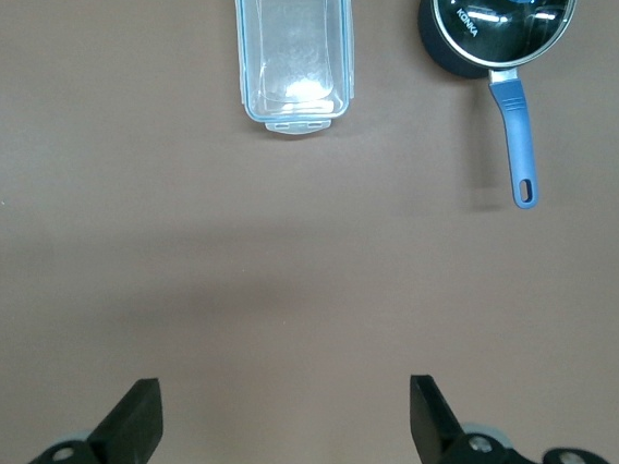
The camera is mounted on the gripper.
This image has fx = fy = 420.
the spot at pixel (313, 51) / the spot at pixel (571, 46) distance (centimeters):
36.7
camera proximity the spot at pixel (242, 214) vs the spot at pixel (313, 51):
spot at pixel (313, 51)
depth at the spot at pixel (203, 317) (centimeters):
63.1
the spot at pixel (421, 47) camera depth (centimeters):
57.9
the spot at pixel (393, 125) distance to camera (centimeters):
59.4
